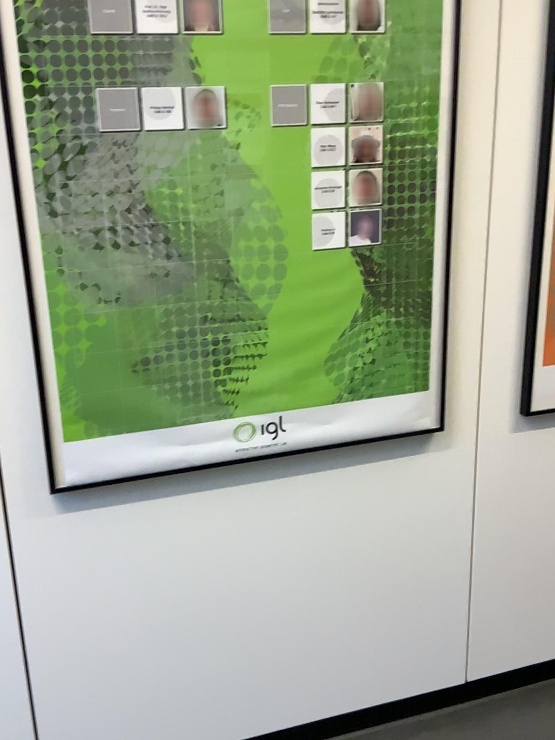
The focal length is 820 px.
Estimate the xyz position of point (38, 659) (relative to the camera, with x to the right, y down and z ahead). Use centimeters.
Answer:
(-53, 65, 184)

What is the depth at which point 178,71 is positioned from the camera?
1543 millimetres

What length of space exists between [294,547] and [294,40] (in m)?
1.13

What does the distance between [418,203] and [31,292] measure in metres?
0.83

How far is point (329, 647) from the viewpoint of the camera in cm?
209

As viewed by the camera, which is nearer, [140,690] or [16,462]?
[16,462]

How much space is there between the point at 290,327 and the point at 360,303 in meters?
0.17

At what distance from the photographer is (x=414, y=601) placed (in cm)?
213

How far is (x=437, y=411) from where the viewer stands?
77.8 inches

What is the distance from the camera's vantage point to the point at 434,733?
218 cm

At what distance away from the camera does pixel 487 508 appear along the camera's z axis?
2.12m

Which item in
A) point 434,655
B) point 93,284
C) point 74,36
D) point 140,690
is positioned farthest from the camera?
point 434,655

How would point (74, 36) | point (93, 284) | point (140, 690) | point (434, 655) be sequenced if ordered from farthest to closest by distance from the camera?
point (434, 655) > point (140, 690) > point (93, 284) > point (74, 36)

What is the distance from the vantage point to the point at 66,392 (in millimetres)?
1660

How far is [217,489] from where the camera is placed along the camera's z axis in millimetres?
1861

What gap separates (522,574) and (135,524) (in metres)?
1.08

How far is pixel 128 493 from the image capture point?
1.79m

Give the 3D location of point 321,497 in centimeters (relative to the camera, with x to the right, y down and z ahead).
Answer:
(10, 30, 195)

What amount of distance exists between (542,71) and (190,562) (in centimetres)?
135

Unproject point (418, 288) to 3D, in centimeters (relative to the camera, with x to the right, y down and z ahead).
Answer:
(32, -18, 184)

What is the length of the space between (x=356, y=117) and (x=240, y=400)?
64 cm

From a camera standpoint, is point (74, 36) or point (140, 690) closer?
point (74, 36)

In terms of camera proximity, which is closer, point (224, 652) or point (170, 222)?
point (170, 222)
